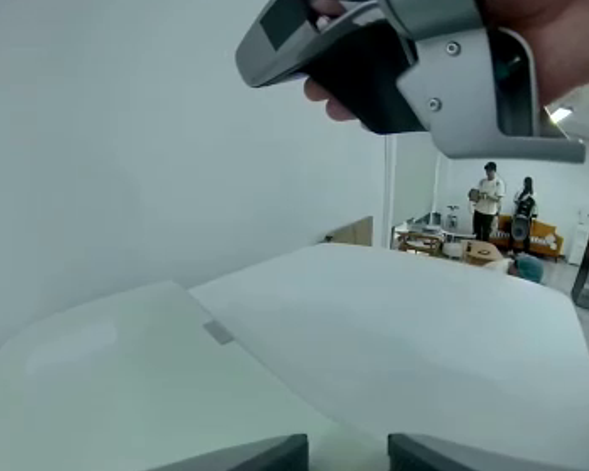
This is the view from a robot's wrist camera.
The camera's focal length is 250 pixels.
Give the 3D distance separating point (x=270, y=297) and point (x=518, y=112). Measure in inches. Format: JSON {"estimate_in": 16.2}
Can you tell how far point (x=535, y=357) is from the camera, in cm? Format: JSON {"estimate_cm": 17.9}
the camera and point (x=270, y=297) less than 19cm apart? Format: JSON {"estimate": false}
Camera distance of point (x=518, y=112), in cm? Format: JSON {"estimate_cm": 8.1}
